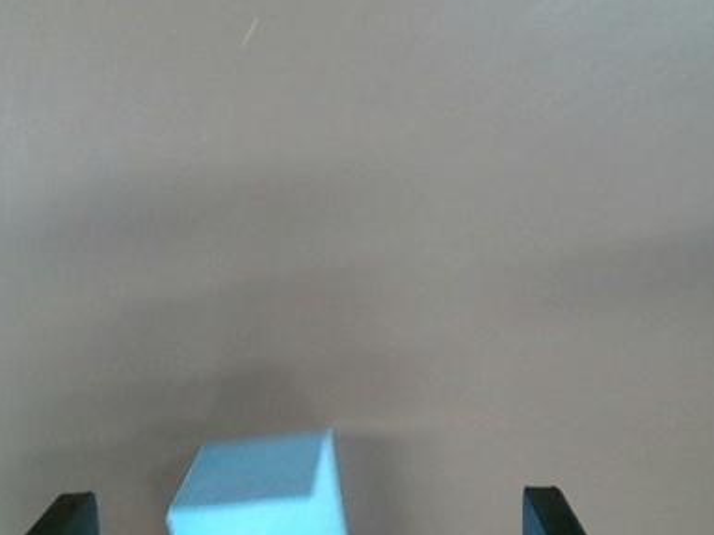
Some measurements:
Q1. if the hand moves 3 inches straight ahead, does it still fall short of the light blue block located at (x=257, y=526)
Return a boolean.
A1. true

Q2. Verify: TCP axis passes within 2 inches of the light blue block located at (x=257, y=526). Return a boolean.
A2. false

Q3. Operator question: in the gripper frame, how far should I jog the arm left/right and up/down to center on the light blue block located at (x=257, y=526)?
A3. 1.1 inches left and 2.6 inches down

